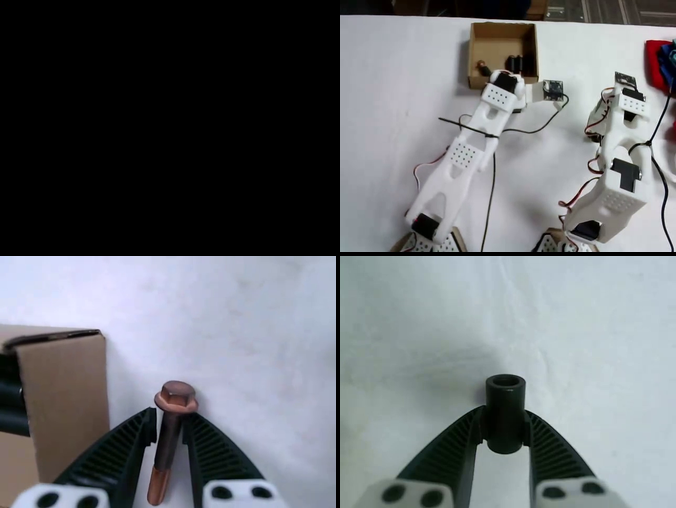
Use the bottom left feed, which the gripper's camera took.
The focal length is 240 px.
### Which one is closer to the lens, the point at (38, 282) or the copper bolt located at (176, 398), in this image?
The copper bolt located at (176, 398), I think.

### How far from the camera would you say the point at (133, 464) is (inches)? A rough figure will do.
The point at (133, 464) sits about 4 inches away.

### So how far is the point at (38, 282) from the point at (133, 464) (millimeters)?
roughly 122 millimeters

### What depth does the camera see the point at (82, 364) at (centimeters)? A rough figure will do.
The point at (82, 364) sits about 13 centimeters away.

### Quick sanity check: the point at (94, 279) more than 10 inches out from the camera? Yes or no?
no

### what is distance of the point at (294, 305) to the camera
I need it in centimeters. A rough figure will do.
11 centimeters.

